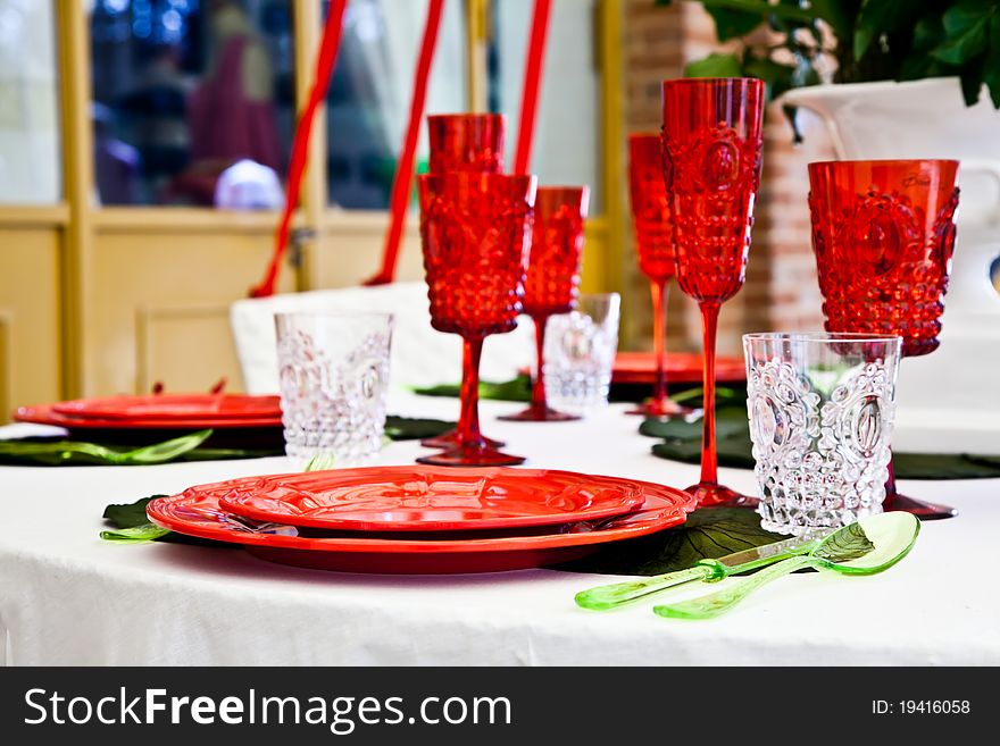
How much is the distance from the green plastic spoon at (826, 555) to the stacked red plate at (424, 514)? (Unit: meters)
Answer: around 0.2 meters
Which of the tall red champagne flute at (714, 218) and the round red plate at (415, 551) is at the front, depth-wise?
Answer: the round red plate
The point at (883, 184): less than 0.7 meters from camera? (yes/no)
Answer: no
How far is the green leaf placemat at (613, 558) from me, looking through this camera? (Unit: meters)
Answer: around 1.2 meters
